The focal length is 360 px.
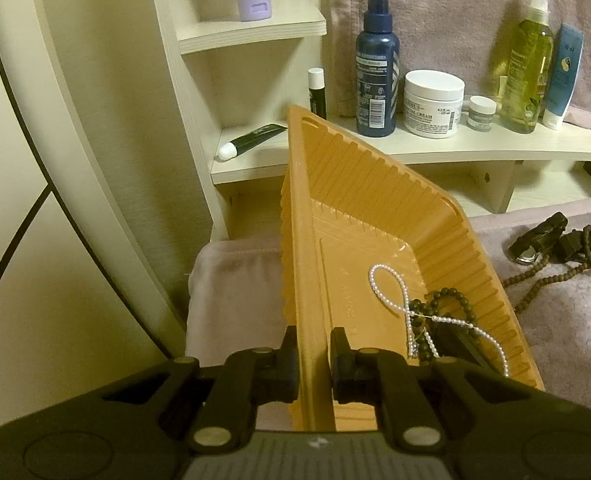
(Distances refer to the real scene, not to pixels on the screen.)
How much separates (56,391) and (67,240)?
7.31 inches

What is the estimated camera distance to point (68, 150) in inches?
13.58

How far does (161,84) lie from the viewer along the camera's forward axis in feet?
1.164

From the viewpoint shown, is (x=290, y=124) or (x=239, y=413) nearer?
(x=239, y=413)

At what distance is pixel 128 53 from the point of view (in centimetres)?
32.4

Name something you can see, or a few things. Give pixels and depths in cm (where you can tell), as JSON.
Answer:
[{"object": "long brown wooden-bead necklace", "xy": [556, 277]}, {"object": "mauve towel", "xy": [590, 328], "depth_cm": 26.9}, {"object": "orange plastic tray", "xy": [375, 213], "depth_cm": 34.5}, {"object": "dark beaded bracelet", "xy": [442, 308]}, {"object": "white pearl strand", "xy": [396, 301]}, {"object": "pale wooden shelf", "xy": [508, 148], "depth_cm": 32.9}]

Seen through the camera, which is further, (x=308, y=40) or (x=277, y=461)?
(x=308, y=40)

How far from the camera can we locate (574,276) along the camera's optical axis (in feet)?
1.030

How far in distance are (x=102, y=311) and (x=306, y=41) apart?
0.437 m

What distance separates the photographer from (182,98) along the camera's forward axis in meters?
0.278

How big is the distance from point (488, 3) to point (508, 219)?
0.856 feet

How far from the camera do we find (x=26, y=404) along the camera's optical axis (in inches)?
10.56

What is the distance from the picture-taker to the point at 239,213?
16.62 inches

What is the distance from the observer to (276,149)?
0.350 m

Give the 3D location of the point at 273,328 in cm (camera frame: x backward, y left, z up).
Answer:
(-31.6, 2.1, -8.0)

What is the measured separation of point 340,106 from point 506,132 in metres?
0.196

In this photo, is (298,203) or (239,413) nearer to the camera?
(239,413)

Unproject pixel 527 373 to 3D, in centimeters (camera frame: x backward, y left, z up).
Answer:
(-20.8, -16.8, -9.6)
